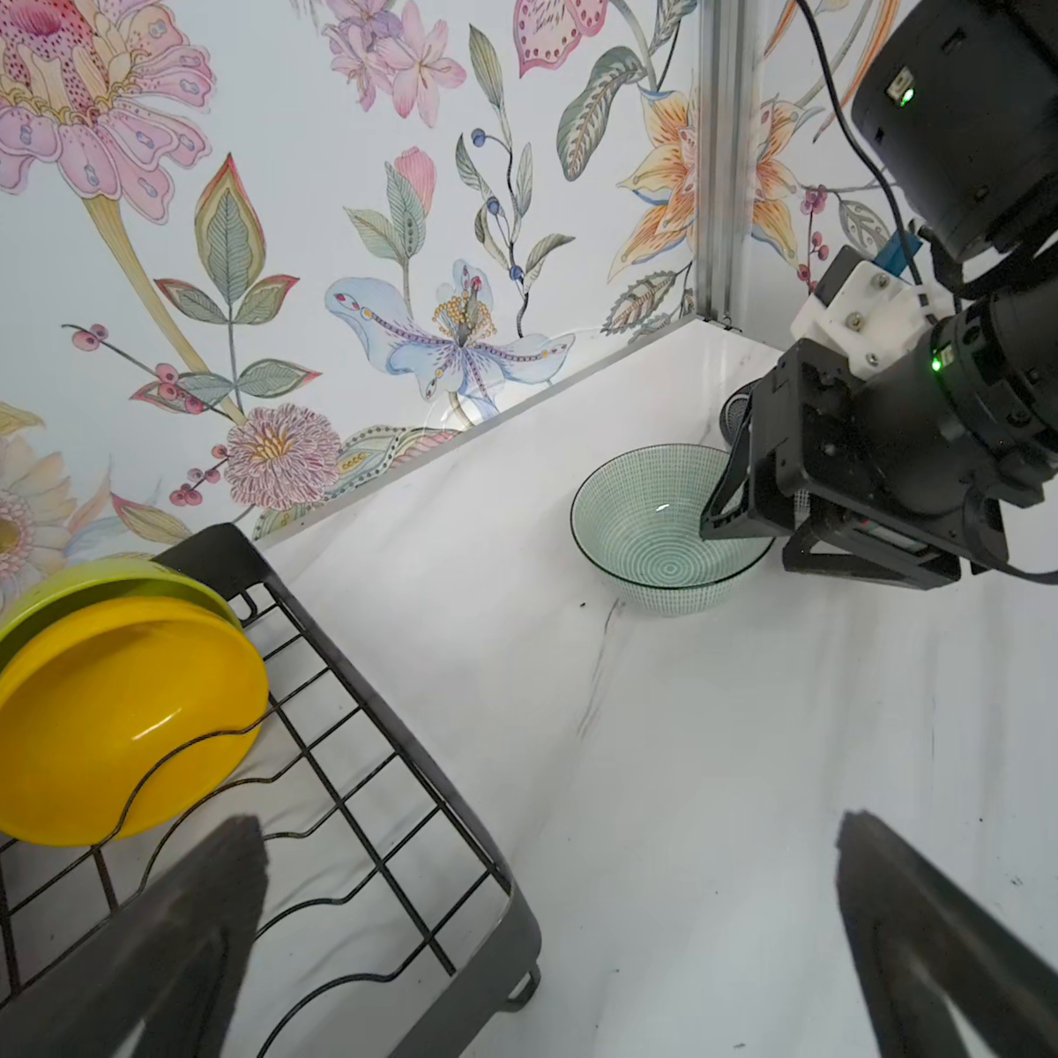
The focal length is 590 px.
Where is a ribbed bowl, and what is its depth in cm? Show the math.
Pixel: (639, 501)
Opposite edges: (627, 452), (708, 607)
Apparent span = √((708 - 627)² + (607 - 452)²) = 175 px
True span ≈ 10.0 cm
Depth = focal length · true span / apparent span = 590 · 10.0 / 175 = 33.7 cm
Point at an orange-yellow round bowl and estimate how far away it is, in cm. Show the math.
Pixel: (133, 677)
Opposite edges: (46, 629), (178, 814)
Apparent span = √((178 - 46)² + (814 - 629)²) = 227 px
True span ≈ 10.4 cm
Depth = focal length · true span / apparent span = 590 · 10.4 / 227 = 27.0 cm
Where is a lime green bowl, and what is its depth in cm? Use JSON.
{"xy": [110, 578], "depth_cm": 26.9}
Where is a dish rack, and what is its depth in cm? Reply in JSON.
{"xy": [415, 872], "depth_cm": 24.6}
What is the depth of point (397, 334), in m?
0.50
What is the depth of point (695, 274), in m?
0.65
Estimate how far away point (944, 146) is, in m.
0.17
